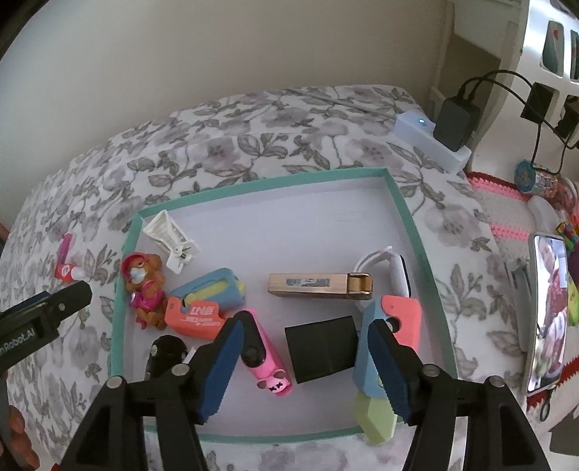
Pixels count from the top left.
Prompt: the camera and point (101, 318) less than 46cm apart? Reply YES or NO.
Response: YES.

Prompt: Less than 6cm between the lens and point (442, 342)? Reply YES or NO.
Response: NO.

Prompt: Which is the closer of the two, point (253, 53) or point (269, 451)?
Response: Point (269, 451).

